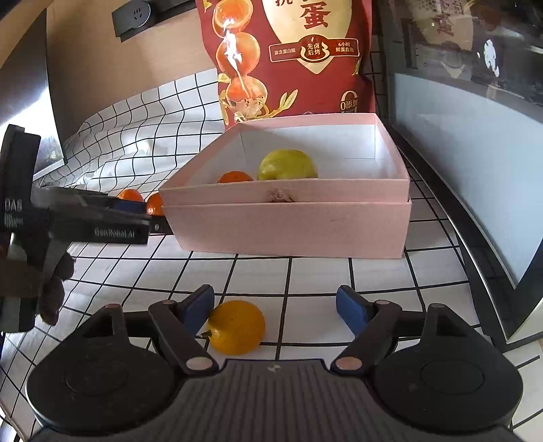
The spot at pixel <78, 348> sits 5cm from the camera.
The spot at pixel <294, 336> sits 15cm from the camera.
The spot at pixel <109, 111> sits 47cm from the camera.
